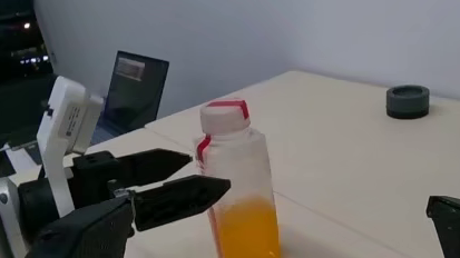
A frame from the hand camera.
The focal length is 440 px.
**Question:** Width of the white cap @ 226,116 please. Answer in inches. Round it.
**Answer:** About 1 inch.

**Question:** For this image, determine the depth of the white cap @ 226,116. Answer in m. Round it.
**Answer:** It's roughly 0.33 metres from the lens.

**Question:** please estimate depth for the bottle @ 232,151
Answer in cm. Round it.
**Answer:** I'd say 34 centimetres.

